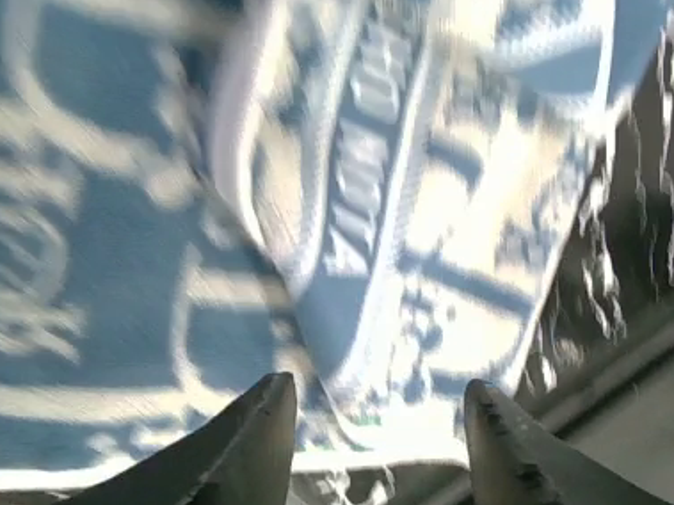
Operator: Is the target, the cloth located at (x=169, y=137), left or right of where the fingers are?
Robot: left
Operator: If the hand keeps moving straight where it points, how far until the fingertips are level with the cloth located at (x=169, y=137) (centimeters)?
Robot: 8.5 cm
